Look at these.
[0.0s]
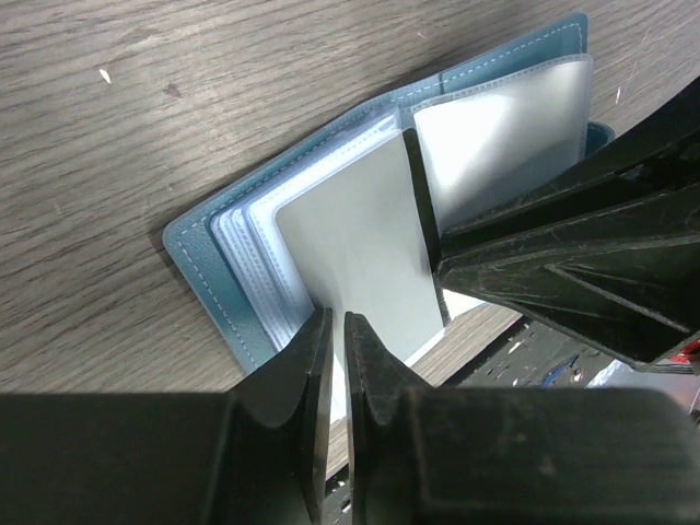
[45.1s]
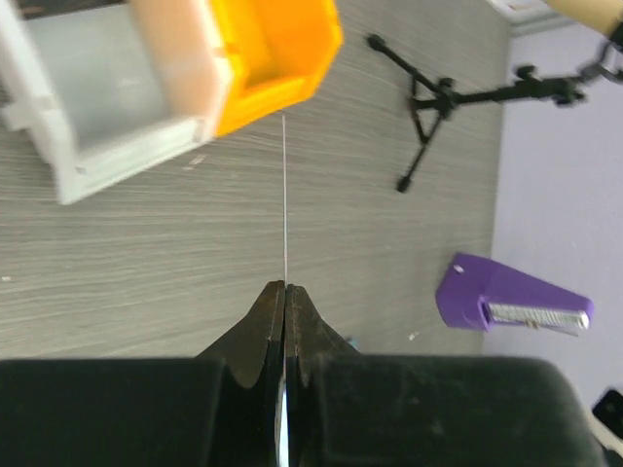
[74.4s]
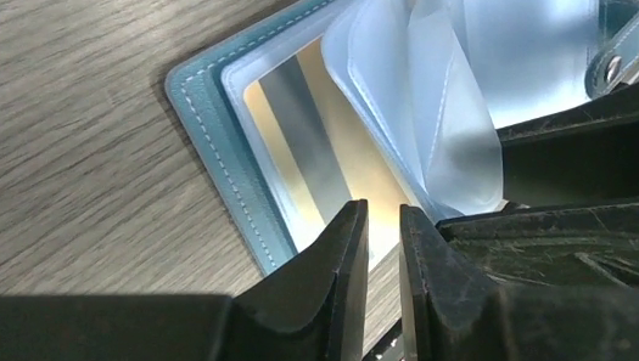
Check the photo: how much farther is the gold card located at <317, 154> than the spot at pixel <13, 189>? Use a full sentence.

Measured from the camera, the gold card located at <317, 154> sits behind the spot at pixel <13, 189> by 3cm.

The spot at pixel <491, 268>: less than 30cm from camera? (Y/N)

Y.

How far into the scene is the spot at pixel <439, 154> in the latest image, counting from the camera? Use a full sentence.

The z-distance from the camera to the spot at pixel <439, 154> in the latest image is 14cm.

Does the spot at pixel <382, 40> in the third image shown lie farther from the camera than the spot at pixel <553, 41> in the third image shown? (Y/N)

N.

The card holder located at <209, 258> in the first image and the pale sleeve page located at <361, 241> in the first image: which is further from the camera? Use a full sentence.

Comparing the card holder located at <209, 258> in the first image with the pale sleeve page located at <361, 241> in the first image, the object at greater depth is the pale sleeve page.

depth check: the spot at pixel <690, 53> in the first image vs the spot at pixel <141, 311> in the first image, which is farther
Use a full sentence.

Measured from the camera, the farther of the spot at pixel <690, 53> in the first image and the spot at pixel <141, 311> in the first image is the spot at pixel <690, 53> in the first image.

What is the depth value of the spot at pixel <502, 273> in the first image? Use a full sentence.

Looking through the camera, the spot at pixel <502, 273> in the first image is about 16cm away.

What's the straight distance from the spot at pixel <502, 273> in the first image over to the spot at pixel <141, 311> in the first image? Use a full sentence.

The 3D distance between the spot at pixel <502, 273> in the first image and the spot at pixel <141, 311> in the first image comes to 11cm.

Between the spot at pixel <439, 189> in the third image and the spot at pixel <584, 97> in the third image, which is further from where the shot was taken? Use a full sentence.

Comparing the spot at pixel <439, 189> in the third image and the spot at pixel <584, 97> in the third image, the more distant object is the spot at pixel <584, 97> in the third image.

